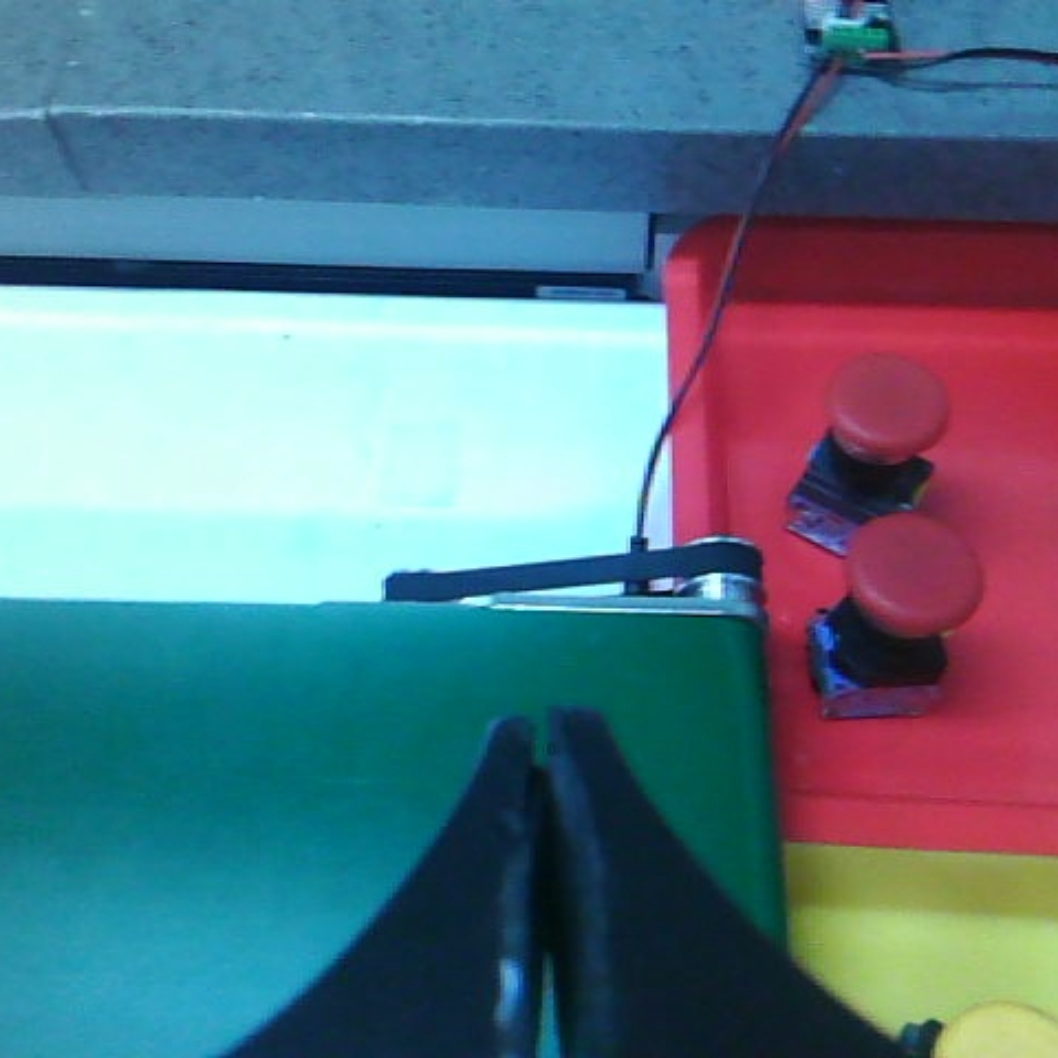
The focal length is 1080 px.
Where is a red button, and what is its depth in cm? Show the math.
Position in the image: (911, 571)
Opposite edges: (849, 590), (978, 558)
Apparent size = √((978 - 849)² + (590 - 558)²) = 133 px
True size ≈ 3.6 cm
Depth = focal length × true size / apparent size = 1080 × 3.6 / 133 = 29.2 cm
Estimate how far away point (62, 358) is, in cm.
45.5
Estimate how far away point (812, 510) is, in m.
0.379
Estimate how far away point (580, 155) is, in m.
0.394
